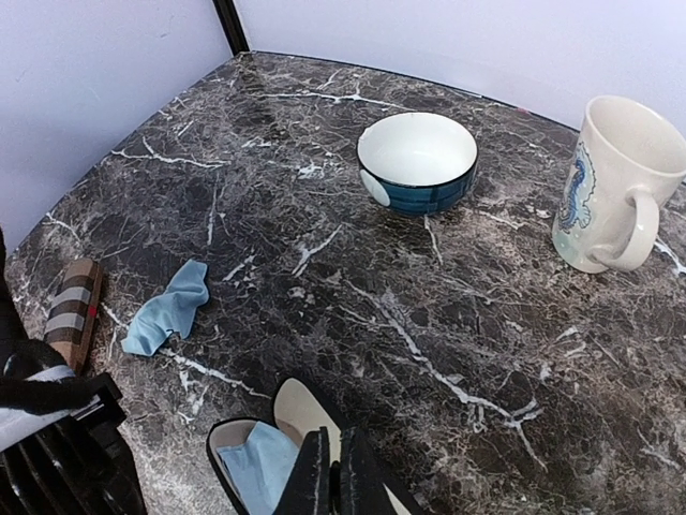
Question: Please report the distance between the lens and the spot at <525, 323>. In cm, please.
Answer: The spot at <525, 323> sits about 27.5 centimetres away.

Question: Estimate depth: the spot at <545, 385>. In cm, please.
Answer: It's roughly 24.3 centimetres from the lens.

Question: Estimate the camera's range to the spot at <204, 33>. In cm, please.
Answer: Its depth is about 65.4 centimetres.

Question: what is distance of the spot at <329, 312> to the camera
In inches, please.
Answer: Looks like 12.4 inches.

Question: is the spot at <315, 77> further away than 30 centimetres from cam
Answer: Yep.

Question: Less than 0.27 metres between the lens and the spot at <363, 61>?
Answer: Nope.

